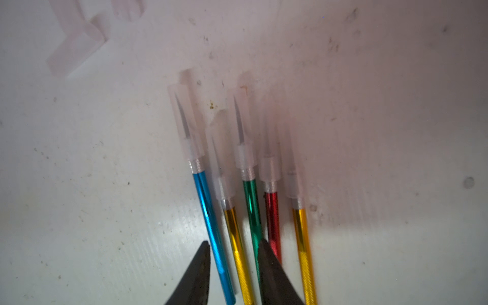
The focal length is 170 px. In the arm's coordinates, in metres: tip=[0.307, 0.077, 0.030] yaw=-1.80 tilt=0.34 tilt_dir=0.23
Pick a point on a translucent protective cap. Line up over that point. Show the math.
Translucent protective cap: at (270, 172)
Going straight down, the gripper lands at: (241, 229)
Gap right in the image ≈ 0.018 m
Gap up in the image ≈ 0.038 m
Image right, in the arm's axes = (cos(yaw), sin(yaw)) = (cos(-1.80), sin(-1.80)) = (-0.227, -0.974)
Image up, in the arm's axes = (-sin(yaw), cos(yaw)) = (0.974, -0.227)
Move = gap right · image right + gap up · image up = 0.018 · (-0.227, -0.974) + 0.038 · (0.974, -0.227) = (0.033, -0.026) m
Goal = tip + move = (0.307, 0.077) + (0.033, -0.026) = (0.340, 0.051) m
Distance to move = √(0.033² + (-0.026)²) = 0.042 m
Lined up already (within 0.02 m)? 0.042 ≥ 0.02, so no
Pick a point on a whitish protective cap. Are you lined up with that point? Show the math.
Whitish protective cap: at (190, 141)
Going straight down, the gripper lands at: (241, 229)
Gap right in the image ≈ -0.034 m
Gap up in the image ≈ 0.054 m
Image right, in the arm's axes = (cos(yaw), sin(yaw)) = (cos(-1.80), sin(-1.80)) = (-0.227, -0.974)
Image up, in the arm's axes = (-sin(yaw), cos(yaw)) = (0.974, -0.227)
Move = gap right · image right + gap up · image up = -0.034 · (-0.227, -0.974) + 0.054 · (0.974, -0.227) = (0.060, 0.021) m
Goal = tip + move = (0.307, 0.077) + (0.060, 0.021) = (0.367, 0.098) m
Distance to move = √(0.060² + 0.021²) = 0.064 m
Lined up (within 0.02 m)? 0.064 ≥ 0.02, so no
